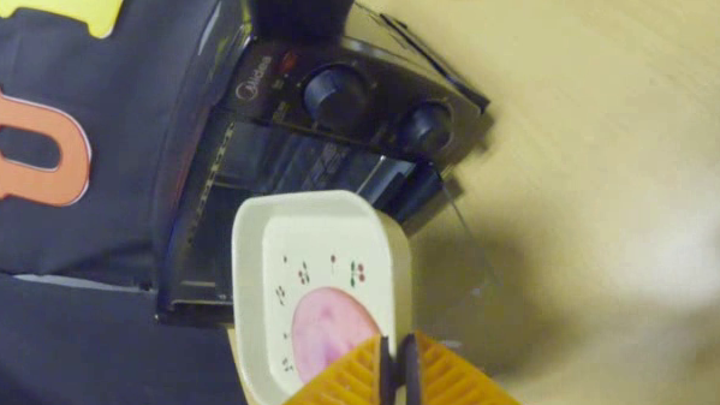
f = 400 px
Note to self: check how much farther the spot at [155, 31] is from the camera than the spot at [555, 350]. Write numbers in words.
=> Three hundred one millimetres
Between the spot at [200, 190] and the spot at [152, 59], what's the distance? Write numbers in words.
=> Four hundred seventy-four millimetres
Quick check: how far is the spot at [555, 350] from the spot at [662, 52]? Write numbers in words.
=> Two hundred thirty-four millimetres
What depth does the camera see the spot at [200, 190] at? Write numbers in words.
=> Two hundred fifty-two millimetres
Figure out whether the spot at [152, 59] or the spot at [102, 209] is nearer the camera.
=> The spot at [152, 59]
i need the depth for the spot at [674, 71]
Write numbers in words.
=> One hundred sixty-one millimetres
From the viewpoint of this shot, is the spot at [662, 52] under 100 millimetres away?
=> No
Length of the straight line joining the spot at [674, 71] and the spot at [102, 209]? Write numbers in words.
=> Nine hundred eighty-six millimetres
